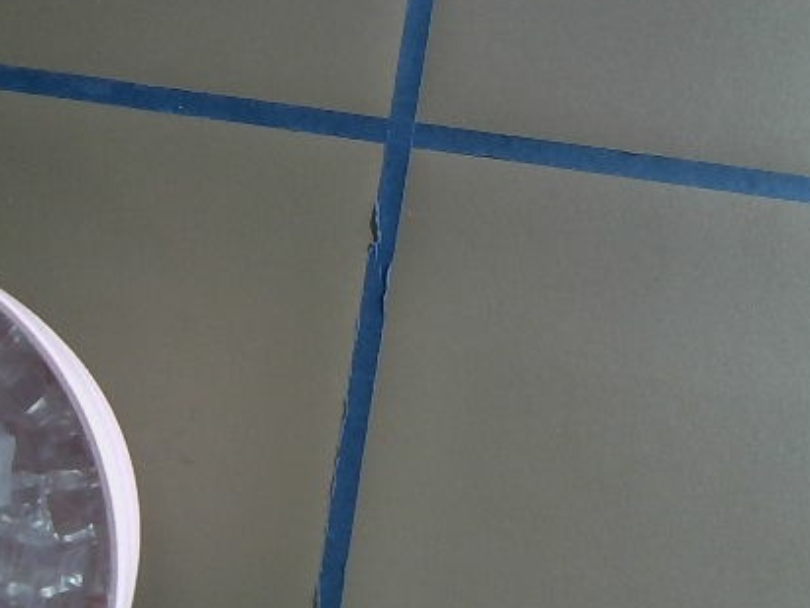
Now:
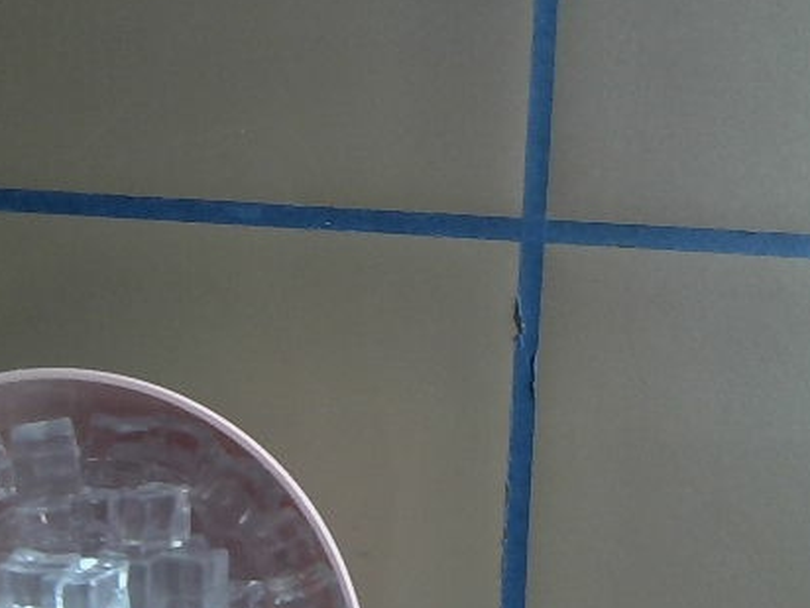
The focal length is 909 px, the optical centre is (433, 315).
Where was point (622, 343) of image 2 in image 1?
[482, 261]
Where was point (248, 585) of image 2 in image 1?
[37, 477]
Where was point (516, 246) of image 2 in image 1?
[380, 148]
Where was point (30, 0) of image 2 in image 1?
out of view
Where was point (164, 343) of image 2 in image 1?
out of view
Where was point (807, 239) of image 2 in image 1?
[691, 165]
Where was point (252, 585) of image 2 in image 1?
[43, 477]
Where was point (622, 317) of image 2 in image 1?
[485, 233]
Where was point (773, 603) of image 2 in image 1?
[616, 549]
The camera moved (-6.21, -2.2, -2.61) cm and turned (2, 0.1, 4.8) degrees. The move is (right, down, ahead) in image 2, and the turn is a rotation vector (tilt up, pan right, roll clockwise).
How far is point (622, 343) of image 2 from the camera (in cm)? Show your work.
Match in image 1: (482, 261)
Lens distortion: small
Corrected for the turn = (482, 261) rotated by (-2, -0.1, -4.8) degrees = (477, 289)
Parallax in x = 477 - 622 = -145 px
Pixels from centre = 477 - 433 = 44 px
Depth = (focal length * move right - pixels from centre * move ahead) / parallax = (909 * (-6.21) - 44 * (-2.61)) / (-145) = (-5644.89 - (-114.84)) / (-145) = -5530.05 / (-145) = 38.1 cm
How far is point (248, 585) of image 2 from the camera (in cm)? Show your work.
Match in image 1: (37, 477)
Lens distortion: small
Corrected for the turn = (37, 477) rotated by (-2, -0.1, -4.8) degrees = (49, 543)
Parallax in x = 49 - 248 = -199 px
Pixels from centre = 49 - 433 = -384 px
Depth = (focal length * move right - pixels from centre * move ahead) / parallax = (909 * (-6.21) - (-384) * (-2.61)) / (-199) = (-5644.89 - 1002.24) / (-199) = -6647.13 / (-199) = 33.4 cm
